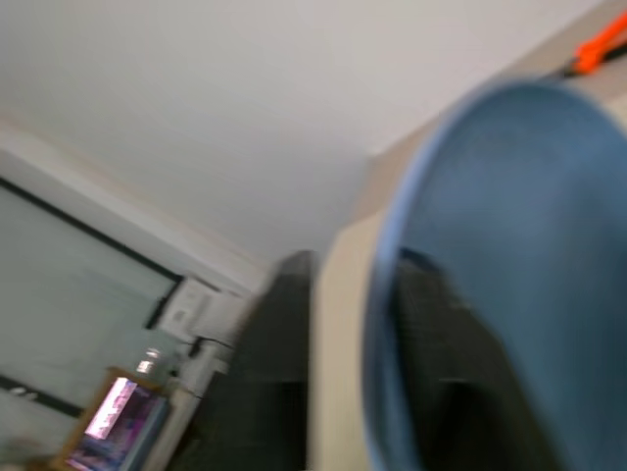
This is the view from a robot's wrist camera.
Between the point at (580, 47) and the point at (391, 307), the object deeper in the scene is the point at (580, 47).
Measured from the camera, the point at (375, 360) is 3 inches away.
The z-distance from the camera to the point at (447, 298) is 3 inches.
